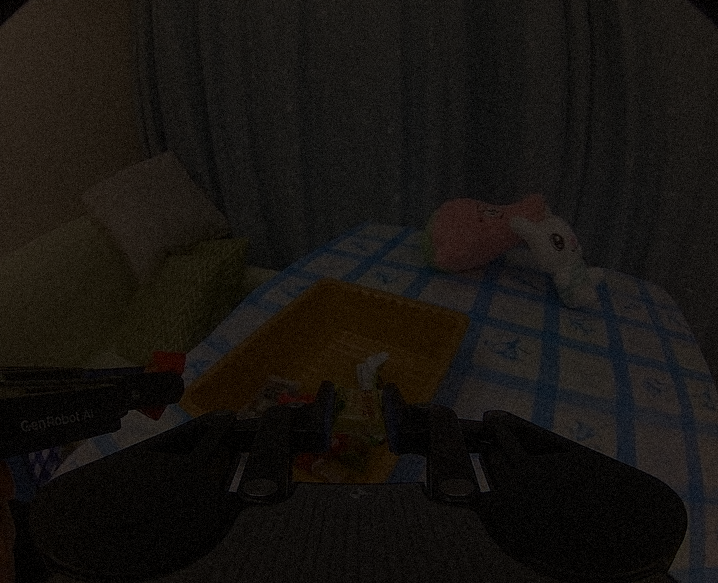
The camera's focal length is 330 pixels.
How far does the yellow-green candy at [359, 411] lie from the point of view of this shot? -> Around 12.5 cm.
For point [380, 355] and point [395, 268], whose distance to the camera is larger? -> The more distant is point [395, 268].
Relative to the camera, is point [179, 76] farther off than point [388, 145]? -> Yes
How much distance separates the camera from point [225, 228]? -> Roughly 116.9 cm from the viewpoint.
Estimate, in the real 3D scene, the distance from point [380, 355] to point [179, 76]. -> The distance is about 126.9 cm.
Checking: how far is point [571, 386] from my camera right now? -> That's 35.6 cm.
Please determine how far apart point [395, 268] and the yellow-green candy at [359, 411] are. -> My estimate is 52.7 cm.
